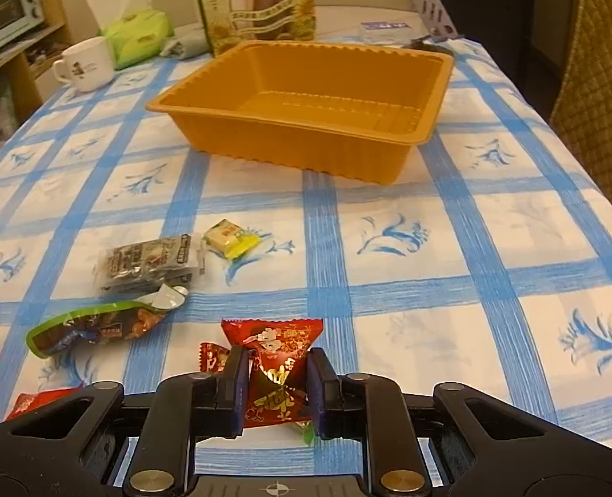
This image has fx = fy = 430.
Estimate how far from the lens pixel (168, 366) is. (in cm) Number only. 25.2
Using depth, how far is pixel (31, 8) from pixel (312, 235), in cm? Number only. 146.4
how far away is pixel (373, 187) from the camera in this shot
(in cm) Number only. 36.6
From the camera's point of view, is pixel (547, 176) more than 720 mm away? no
